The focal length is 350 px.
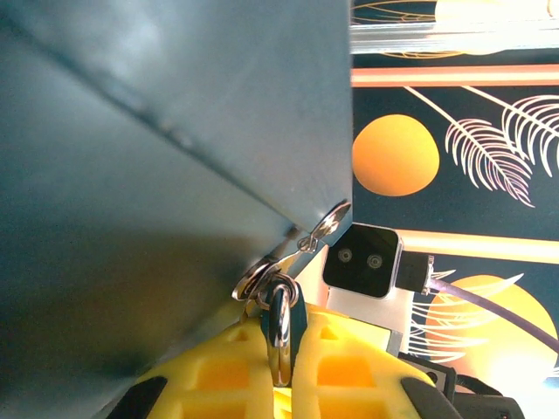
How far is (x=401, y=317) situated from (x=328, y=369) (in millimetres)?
151

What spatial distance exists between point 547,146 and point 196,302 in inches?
32.09

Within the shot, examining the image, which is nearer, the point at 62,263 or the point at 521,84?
the point at 62,263

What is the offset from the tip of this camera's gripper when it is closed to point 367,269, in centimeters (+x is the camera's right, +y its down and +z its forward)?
(5.2, 0.0, 11.3)

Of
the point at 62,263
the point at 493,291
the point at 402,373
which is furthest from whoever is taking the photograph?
the point at 493,291

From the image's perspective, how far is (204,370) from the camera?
6.9cm

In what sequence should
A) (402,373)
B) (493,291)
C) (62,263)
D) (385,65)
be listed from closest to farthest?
(62,263) → (402,373) → (493,291) → (385,65)

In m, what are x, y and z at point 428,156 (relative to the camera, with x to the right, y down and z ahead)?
(0.311, -0.113, 0.710)

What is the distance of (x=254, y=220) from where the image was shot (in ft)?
0.229

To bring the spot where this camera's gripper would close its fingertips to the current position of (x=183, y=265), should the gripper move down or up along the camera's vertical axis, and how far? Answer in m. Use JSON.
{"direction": "up", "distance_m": 0.024}

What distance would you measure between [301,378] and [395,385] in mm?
17

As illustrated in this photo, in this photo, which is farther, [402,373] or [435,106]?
[435,106]

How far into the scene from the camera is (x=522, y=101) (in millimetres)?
683

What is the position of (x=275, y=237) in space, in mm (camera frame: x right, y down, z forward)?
(-1, 6, 81)

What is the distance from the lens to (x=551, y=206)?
65.1cm

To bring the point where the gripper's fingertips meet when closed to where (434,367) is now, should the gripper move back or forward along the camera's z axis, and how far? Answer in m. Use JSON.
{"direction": "forward", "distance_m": 0.083}

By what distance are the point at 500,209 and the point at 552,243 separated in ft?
0.350

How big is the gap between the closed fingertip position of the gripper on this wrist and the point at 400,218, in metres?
0.663

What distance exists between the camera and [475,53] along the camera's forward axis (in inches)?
28.08

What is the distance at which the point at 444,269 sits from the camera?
0.678m

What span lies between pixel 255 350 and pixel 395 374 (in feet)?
0.094

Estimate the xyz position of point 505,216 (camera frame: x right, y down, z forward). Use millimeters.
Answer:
(443, 11, 666)

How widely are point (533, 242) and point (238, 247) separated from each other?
30.05 inches

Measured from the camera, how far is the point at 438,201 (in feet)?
2.284

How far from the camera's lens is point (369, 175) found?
28.75 inches

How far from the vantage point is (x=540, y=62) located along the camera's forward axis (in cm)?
68.4
